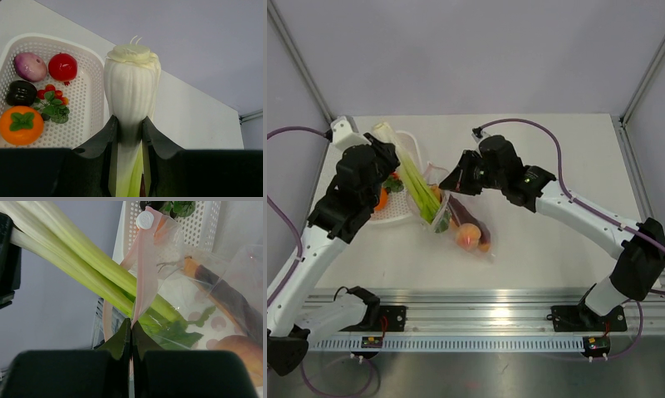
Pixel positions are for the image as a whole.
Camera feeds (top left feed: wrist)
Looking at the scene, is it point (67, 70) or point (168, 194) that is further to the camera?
point (67, 70)

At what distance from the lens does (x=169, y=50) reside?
635 millimetres

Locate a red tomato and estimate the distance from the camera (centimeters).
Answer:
[62,67], 43.9 centimeters

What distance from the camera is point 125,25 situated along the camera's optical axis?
1.889 feet

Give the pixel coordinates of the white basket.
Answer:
(92, 101)

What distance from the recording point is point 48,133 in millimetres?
417

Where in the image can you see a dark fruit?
(21, 92)

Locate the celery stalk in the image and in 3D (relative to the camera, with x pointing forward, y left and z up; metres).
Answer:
[132,79], at (0.117, 0.000, 0.013)

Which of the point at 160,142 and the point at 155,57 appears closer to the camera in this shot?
the point at 160,142

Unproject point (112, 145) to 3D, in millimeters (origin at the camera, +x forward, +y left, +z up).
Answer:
(82, 9, -23)

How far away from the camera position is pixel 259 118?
0.852 m

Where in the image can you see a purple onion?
(29, 66)

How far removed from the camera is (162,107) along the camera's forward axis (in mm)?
640

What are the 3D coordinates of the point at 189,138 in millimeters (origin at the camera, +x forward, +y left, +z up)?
(643, -225, -153)

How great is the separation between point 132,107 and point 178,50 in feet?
1.850

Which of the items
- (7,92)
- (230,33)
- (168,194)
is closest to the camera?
(168,194)

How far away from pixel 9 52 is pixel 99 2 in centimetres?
29.9

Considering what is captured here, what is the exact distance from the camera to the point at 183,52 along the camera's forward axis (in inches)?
24.85

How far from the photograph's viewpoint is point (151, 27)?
566 mm

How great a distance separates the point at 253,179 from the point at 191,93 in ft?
2.535

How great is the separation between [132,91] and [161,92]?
1.857 ft

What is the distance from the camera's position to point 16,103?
377 millimetres
